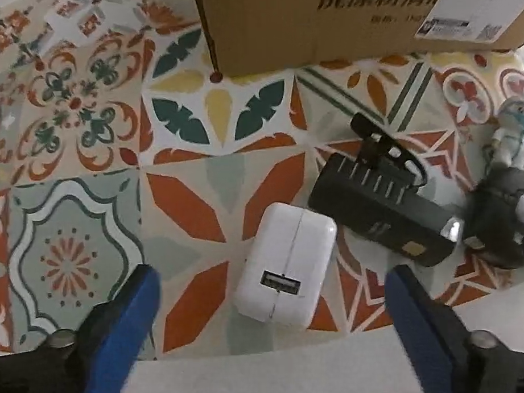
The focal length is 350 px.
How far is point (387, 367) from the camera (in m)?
0.146
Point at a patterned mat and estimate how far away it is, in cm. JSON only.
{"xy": [48, 144], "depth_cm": 18.3}
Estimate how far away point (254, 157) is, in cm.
18.2
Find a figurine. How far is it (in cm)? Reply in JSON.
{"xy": [514, 132], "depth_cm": 16.9}
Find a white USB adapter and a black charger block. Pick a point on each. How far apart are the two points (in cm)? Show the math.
White USB adapter: pixel (287, 269), depth ≈ 11.9 cm
Black charger block: pixel (383, 218), depth ≈ 14.6 cm
Difference across the image ≈ 4.6 cm
Depth difference = 14.6 - 11.9 = 2.7 cm
Total distance = √(difference across the image² + depth difference²) = √(4.6² + 2.7²) = 5.3 cm
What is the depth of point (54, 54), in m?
0.209
